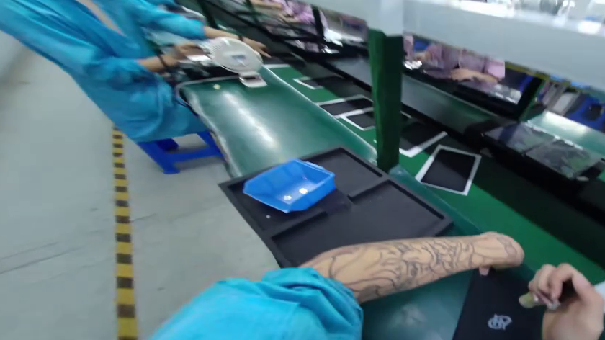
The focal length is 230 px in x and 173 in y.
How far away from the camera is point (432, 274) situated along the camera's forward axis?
21.9 cm

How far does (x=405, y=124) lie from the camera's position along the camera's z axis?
760mm

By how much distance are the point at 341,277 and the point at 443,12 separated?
0.412 metres

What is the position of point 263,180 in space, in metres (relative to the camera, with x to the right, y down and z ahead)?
(-0.072, 0.031, 0.621)

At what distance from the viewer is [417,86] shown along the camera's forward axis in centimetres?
115.3

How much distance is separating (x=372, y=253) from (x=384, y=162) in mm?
367

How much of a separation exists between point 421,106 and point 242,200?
1.085 m

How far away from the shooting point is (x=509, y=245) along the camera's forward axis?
0.758ft

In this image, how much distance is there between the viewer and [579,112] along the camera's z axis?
132.9 cm

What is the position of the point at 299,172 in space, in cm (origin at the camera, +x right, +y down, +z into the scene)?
(-0.5, 0.9, 64.2)

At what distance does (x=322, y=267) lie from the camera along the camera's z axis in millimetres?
230

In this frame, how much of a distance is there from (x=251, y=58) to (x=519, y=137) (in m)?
1.164

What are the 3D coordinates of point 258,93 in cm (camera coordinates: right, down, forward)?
(-16.0, -43.4, 120.7)

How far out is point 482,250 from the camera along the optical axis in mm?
225

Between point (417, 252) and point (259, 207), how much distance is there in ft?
1.429

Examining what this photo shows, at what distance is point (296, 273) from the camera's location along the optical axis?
0.665 feet

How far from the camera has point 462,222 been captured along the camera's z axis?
401mm
